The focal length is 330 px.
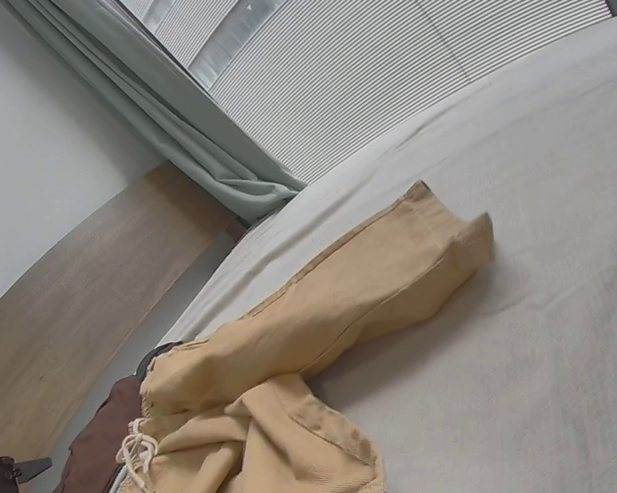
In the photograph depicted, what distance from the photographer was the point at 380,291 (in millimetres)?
166

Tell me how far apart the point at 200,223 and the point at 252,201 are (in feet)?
0.810

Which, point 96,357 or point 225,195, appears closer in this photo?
point 96,357

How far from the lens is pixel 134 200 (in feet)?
4.164

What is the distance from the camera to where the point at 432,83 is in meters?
1.032

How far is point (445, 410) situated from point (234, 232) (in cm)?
143.2

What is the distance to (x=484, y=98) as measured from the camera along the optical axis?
57.2 cm

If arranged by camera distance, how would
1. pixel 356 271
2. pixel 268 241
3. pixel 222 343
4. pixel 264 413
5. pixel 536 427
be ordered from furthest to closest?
pixel 268 241, pixel 356 271, pixel 222 343, pixel 264 413, pixel 536 427

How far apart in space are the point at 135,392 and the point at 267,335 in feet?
1.577

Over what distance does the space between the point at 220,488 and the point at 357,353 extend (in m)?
0.128

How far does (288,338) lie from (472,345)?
0.104 meters

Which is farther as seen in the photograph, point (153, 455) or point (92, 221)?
point (92, 221)

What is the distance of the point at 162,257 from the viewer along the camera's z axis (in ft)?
4.046

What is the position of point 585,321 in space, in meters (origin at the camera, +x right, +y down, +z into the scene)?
(0.109, 0.023, 0.101)

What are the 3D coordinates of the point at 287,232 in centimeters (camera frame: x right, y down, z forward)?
(-4.7, -3.1, 76.7)

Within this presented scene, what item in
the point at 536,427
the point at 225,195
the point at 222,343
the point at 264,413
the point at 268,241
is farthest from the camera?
the point at 225,195

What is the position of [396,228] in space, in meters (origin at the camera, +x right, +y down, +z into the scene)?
(0.084, -0.019, 0.318)

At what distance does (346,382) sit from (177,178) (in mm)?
1418

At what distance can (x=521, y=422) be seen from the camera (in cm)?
9.0

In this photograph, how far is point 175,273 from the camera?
1.236 metres

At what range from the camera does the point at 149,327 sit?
107.3 cm

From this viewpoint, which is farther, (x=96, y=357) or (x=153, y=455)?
(x=96, y=357)

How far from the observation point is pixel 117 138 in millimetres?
1359
